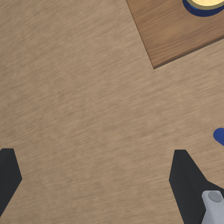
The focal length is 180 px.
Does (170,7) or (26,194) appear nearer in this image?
(170,7)

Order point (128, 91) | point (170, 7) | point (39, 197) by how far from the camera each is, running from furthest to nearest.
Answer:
1. point (39, 197)
2. point (128, 91)
3. point (170, 7)

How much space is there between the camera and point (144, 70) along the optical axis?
4.056ft

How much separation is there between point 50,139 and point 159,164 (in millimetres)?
850

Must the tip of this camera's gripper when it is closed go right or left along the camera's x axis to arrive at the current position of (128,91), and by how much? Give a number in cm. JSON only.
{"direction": "right", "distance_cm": 12.7}

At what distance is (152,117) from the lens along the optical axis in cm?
123.5

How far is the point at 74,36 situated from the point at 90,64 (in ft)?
0.841

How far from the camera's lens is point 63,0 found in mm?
1378

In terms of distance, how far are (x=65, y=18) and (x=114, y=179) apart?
124.5 cm

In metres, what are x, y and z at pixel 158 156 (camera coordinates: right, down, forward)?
(0.313, 0.297, 1.236)

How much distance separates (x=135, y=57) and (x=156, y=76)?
7.70 inches

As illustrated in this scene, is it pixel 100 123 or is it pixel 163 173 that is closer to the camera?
pixel 163 173

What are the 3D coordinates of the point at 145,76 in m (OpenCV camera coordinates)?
(0.227, -0.235, 1.235)

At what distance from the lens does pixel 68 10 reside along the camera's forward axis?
1.370 m

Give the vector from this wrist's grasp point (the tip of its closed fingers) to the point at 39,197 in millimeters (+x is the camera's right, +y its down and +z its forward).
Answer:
(-586, 675, 1415)

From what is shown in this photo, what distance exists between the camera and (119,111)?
1.296 metres

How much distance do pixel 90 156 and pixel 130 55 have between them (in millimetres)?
787

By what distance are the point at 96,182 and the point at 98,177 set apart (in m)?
0.040

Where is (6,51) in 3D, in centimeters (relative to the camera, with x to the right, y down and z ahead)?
(-88.1, -50.5, 154.4)

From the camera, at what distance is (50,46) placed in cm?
142.7

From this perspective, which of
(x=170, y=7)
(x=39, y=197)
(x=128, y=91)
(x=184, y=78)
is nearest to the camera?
(x=170, y=7)

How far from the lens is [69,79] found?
1.394 meters

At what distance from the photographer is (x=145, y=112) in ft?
4.091

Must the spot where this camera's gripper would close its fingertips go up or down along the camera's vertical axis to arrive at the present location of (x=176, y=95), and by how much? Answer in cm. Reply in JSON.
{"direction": "up", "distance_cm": 14.0}

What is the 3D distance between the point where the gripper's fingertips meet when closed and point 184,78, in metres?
1.189

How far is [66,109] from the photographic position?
141.3 centimetres
